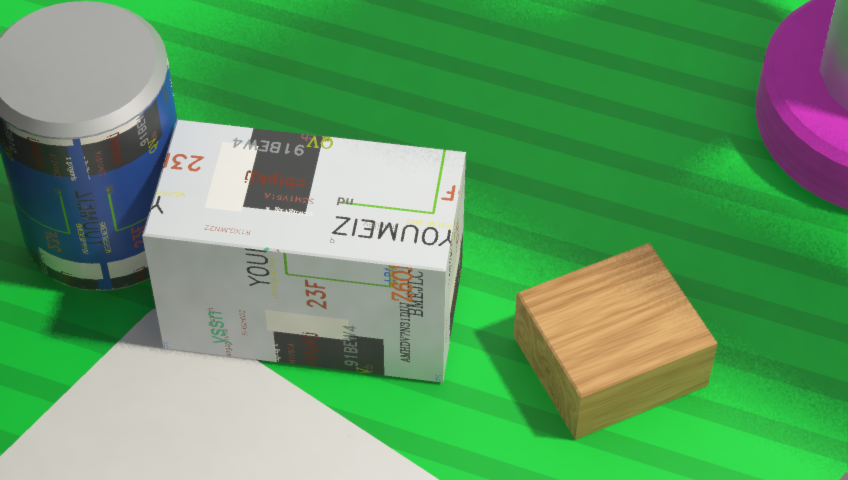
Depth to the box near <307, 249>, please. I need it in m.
0.728 metres
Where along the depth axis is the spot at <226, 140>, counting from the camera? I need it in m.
0.762 metres
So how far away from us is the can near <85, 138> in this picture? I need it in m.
0.731 metres
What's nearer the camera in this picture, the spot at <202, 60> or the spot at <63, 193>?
the spot at <63, 193>
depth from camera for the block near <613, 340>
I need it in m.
0.761 metres
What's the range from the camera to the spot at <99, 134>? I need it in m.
0.732 metres
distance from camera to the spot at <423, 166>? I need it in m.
0.754 metres
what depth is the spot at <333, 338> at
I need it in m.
0.771 metres
